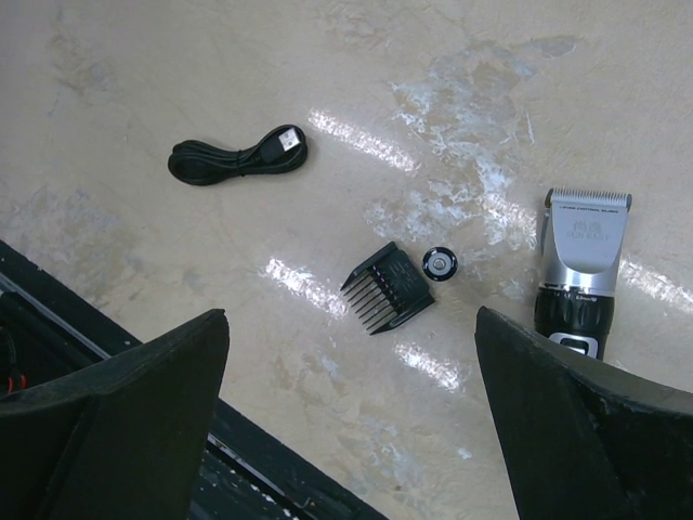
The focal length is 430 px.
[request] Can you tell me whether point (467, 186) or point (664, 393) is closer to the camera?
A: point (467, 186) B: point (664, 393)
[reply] B
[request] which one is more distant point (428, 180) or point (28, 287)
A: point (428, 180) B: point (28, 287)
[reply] B
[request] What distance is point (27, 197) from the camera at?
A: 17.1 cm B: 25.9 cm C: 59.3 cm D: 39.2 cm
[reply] D
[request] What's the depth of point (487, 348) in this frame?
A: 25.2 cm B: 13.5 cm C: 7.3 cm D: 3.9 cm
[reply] B
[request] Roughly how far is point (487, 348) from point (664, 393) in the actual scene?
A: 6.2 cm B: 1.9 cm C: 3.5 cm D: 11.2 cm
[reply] A
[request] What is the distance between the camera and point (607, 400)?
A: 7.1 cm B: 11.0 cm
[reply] A
